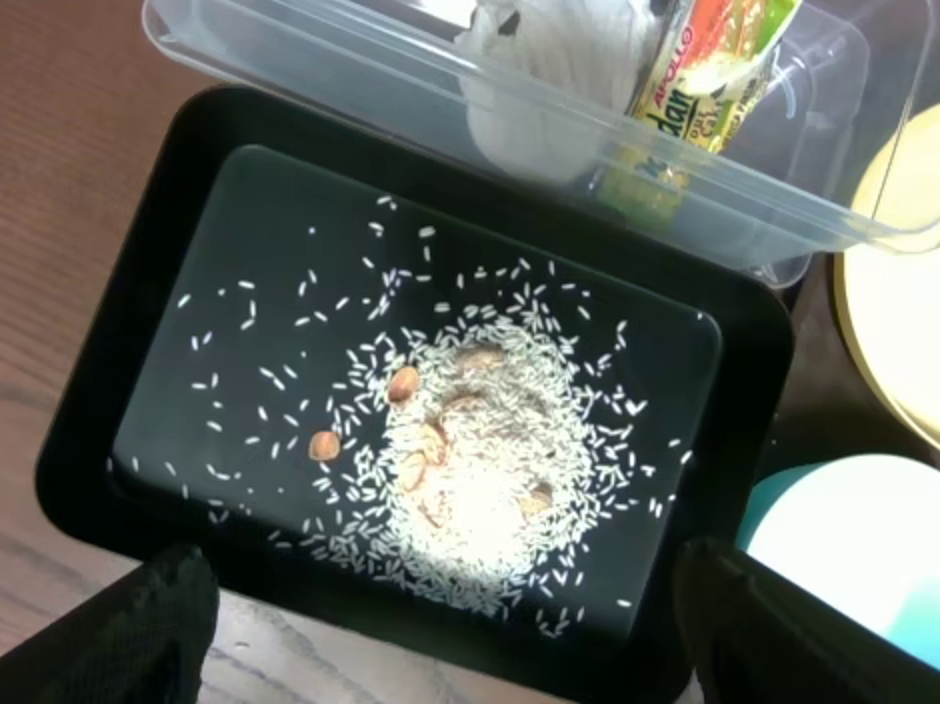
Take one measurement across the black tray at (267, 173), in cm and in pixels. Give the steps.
Real size ≈ 27.2 cm
Edges: (106, 295), (742, 507)
Size in the image = √((742 − 106)² + (507 − 295)²) = 670 px
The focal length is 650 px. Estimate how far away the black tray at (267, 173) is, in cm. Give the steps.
Distance = focal length × real size / size in the image = 650 × 27.2 / 670 = 26.4 cm
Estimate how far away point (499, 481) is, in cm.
28.3
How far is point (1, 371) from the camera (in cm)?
28.1
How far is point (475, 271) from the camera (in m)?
0.299
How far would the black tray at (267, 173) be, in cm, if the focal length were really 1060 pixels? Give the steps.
Distance = focal length × real size / size in the image = 1060 × 27.2 / 670 = 43.0 cm
